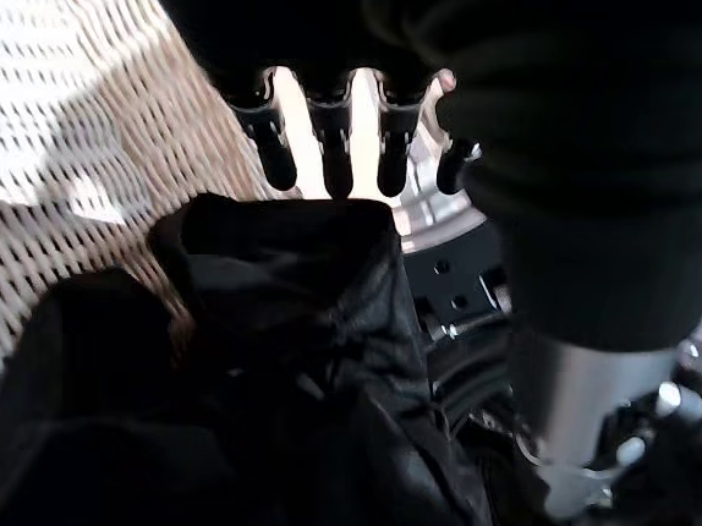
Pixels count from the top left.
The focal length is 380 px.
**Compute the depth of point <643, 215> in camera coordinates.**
6 centimetres or so.

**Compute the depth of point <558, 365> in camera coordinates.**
9 centimetres or so.

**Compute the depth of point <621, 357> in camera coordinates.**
9 centimetres or so.

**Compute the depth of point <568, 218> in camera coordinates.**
6 centimetres or so.

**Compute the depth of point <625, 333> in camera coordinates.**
8 centimetres or so.

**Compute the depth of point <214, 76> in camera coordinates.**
9 centimetres or so.

